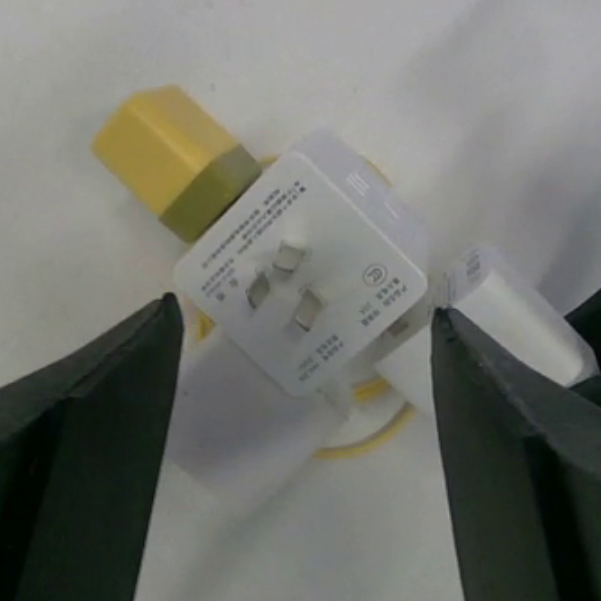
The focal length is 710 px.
estimated depth of the white adapter cube @ x=313, y=262 = 0.216 m.
the white adapter cube @ x=313, y=262 aperture needed = 0.072 m.
the yellow plug grip opening = 0.046 m.
distance from camera to the yellow plug = 0.218 m.
